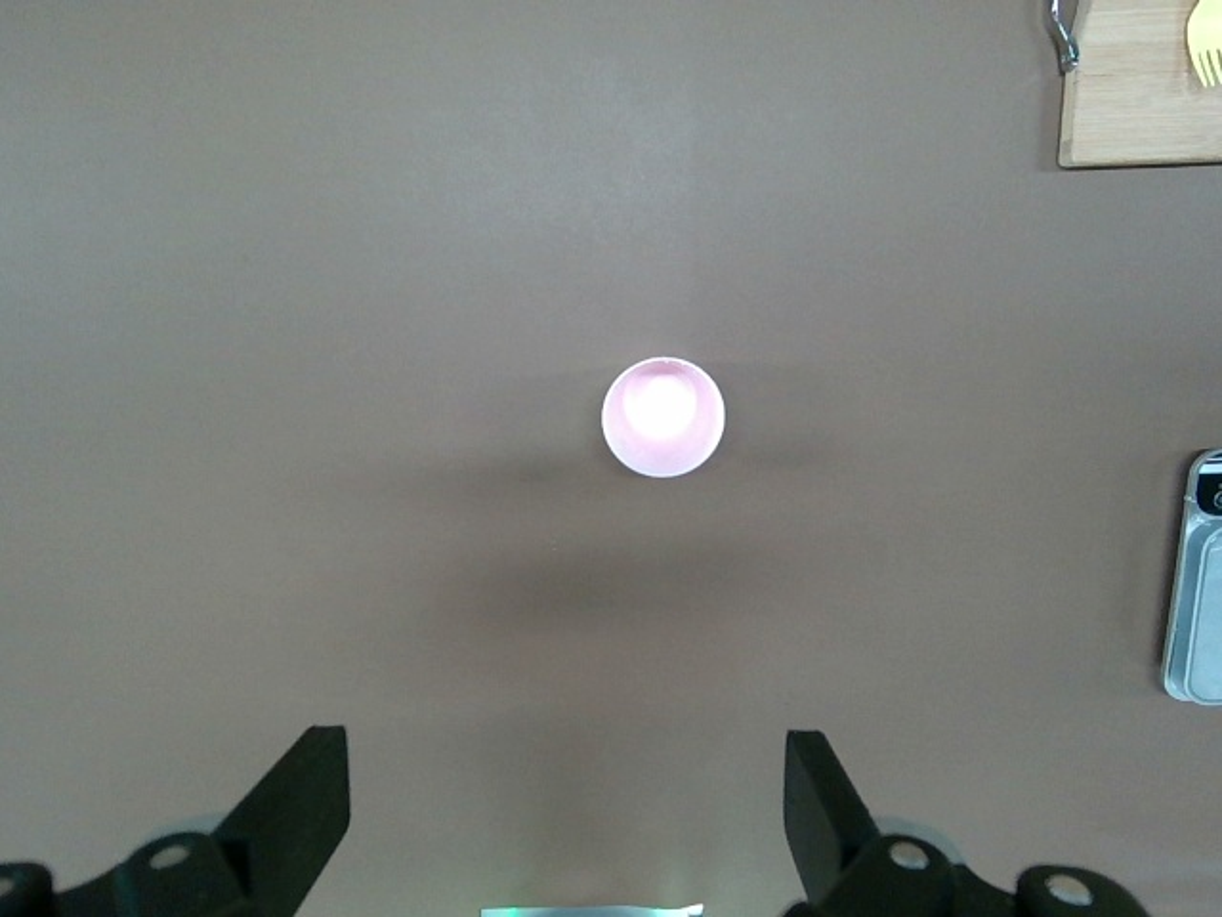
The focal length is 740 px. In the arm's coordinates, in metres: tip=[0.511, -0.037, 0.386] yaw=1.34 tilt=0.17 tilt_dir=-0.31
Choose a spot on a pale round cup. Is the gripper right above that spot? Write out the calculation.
Pale round cup: pixel (663, 417)
Going straight down, the gripper lands at: (606, 434)
Gap right in the picture ≈ 0.038 m
Gap up in the picture ≈ 0.003 m
Picture right, in the arm's axes = (cos(yaw), sin(yaw)) = (cos(1.34), sin(1.34)) = (0.229, 0.973)
Picture up, in the arm's axes = (-sin(yaw), cos(yaw)) = (-0.973, 0.229)
Move = gap right × picture right + gap up × picture up = 0.038 × (0.229, 0.973) + 0.003 × (-0.973, 0.229) = (0.006, 0.038) m
Goal = tip + move = (0.511, -0.037) + (0.006, 0.038) = (0.517, 0.001) m
Distance to move = √(0.006² + 0.038²) = 0.038 m
Lined up (within 0.02 m)? 0.038 ≥ 0.02, so no
